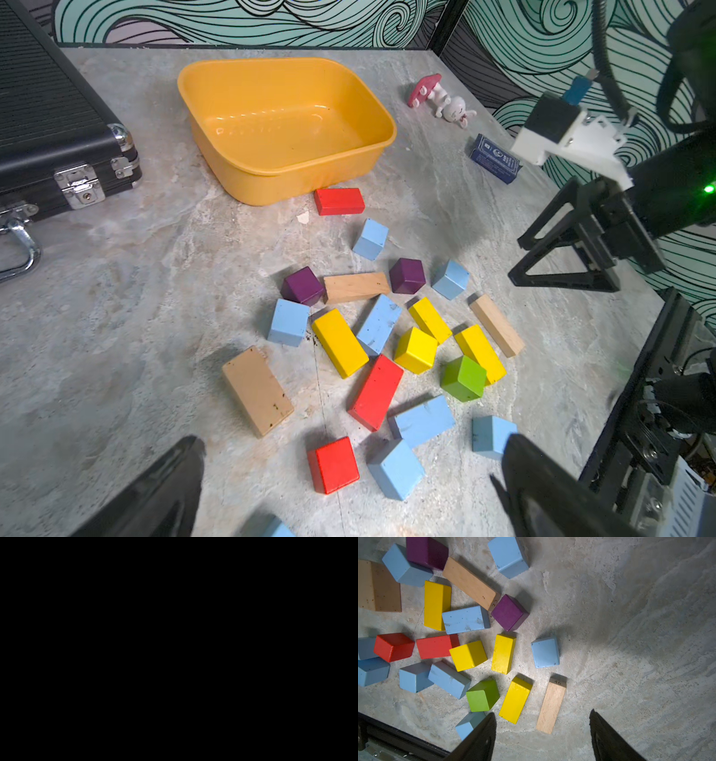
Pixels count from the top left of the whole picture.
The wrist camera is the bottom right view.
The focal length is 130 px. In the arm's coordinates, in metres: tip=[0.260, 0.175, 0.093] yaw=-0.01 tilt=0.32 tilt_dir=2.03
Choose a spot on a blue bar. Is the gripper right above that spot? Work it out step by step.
Blue bar: at (465, 620)
Spot straight below the gripper: (550, 673)
Error right in the image ≈ -0.117 m
Error up in the image ≈ 0.070 m
Image right, in the arm's axes = (cos(yaw), sin(yaw)) = (cos(-0.01), sin(-0.01)) = (1.000, -0.010)
Image up, in the arm's axes = (-sin(yaw), cos(yaw)) = (0.010, 1.000)
Move = error right × image right + error up × image up = -0.117 × (1.000, -0.010) + 0.070 × (0.010, 1.000) = (-0.116, 0.071) m
New position = tip + move = (0.260, 0.175) + (-0.116, 0.071) = (0.144, 0.246) m
Length of the move = √((-0.116)² + 0.071²) = 0.136 m
Lined up (within 0.02 m)? 0.136 ≥ 0.02, so no
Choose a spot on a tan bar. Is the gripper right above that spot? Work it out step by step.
Tan bar: at (551, 703)
Spot straight below the gripper: (550, 673)
Error right in the image ≈ 0.003 m
Error up in the image ≈ -0.037 m
Image right, in the arm's axes = (cos(yaw), sin(yaw)) = (cos(-0.01), sin(-0.01)) = (1.000, -0.010)
Image up, in the arm's axes = (-sin(yaw), cos(yaw)) = (0.010, 1.000)
Move = error right × image right + error up × image up = 0.003 × (1.000, -0.010) + (-0.037) × (0.010, 1.000) = (0.003, -0.037) m
New position = tip + move = (0.260, 0.175) + (0.003, -0.037) = (0.263, 0.138) m
Length of the move = √(0.003² + (-0.037)²) = 0.037 m
Lined up (within 0.02 m)? 0.037 ≥ 0.02, so no
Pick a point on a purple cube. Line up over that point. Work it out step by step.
Purple cube: at (510, 612)
Spot straight below the gripper: (550, 673)
Error right in the image ≈ -0.046 m
Error up in the image ≈ 0.078 m
Image right, in the arm's axes = (cos(yaw), sin(yaw)) = (cos(-0.01), sin(-0.01)) = (1.000, -0.010)
Image up, in the arm's axes = (-sin(yaw), cos(yaw)) = (0.010, 1.000)
Move = error right × image right + error up × image up = -0.046 × (1.000, -0.010) + 0.078 × (0.010, 1.000) = (-0.045, 0.078) m
New position = tip + move = (0.260, 0.175) + (-0.045, 0.078) = (0.215, 0.253) m
Length of the move = √((-0.045)² + 0.078²) = 0.090 m
Lined up already (within 0.02 m)? 0.090 ≥ 0.02, so no
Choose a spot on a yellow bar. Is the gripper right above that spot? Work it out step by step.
Yellow bar: at (503, 653)
Spot straight below the gripper: (550, 673)
Error right in the image ≈ -0.065 m
Error up in the image ≈ 0.028 m
Image right, in the arm's axes = (cos(yaw), sin(yaw)) = (cos(-0.01), sin(-0.01)) = (1.000, -0.010)
Image up, in the arm's axes = (-sin(yaw), cos(yaw)) = (0.010, 1.000)
Move = error right × image right + error up × image up = -0.065 × (1.000, -0.010) + 0.028 × (0.010, 1.000) = (-0.065, 0.029) m
New position = tip + move = (0.260, 0.175) + (-0.065, 0.029) = (0.195, 0.204) m
Length of the move = √((-0.065)² + 0.029²) = 0.071 m
Lined up (within 0.02 m)? 0.071 ≥ 0.02, so no
